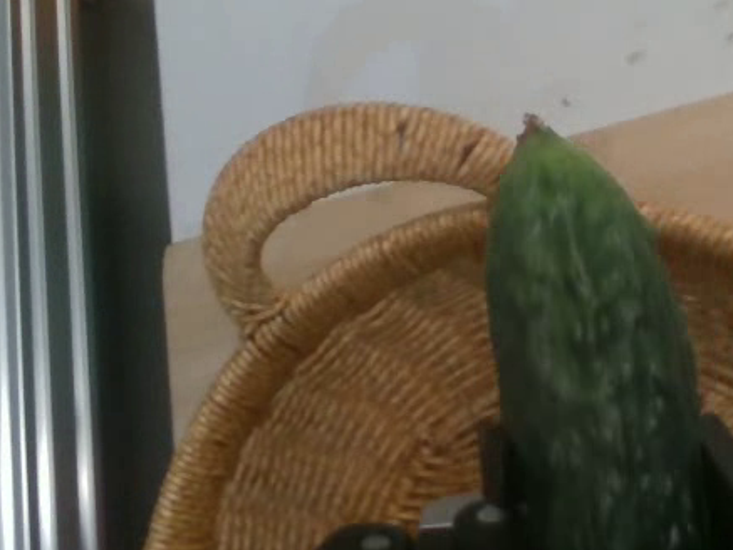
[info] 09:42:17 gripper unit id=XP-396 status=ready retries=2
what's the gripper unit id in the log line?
the gripper unit id is XP-396.
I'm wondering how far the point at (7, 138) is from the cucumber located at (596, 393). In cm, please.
40.5
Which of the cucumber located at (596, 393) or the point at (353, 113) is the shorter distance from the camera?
cucumber located at (596, 393)
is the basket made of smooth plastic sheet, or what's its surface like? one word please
woven
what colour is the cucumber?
the cucumber is dark green.
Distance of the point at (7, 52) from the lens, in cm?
50.4
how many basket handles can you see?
just one
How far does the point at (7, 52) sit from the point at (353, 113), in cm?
30.2
